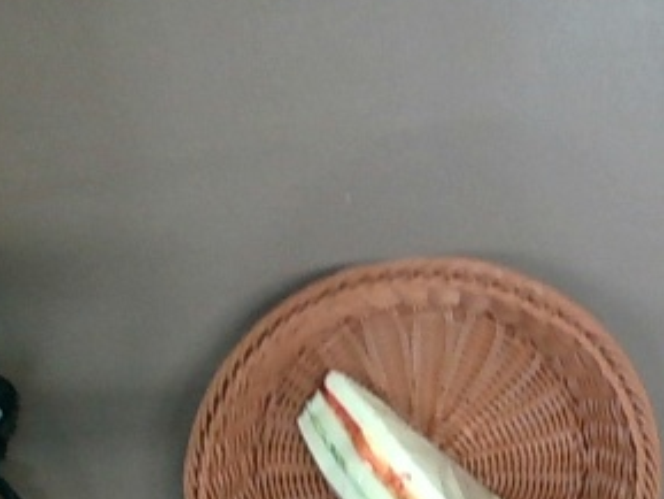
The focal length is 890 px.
At which pixel can you see the basket, and how far away, in centimeters? Don't guess: give skip if it isn't shown. (559, 412), 57 centimetres
Give the pixel coordinates of the sandwich. Don't guess: give skip if it isn't shown. (396, 486)
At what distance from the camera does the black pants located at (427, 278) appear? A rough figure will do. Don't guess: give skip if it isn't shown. skip
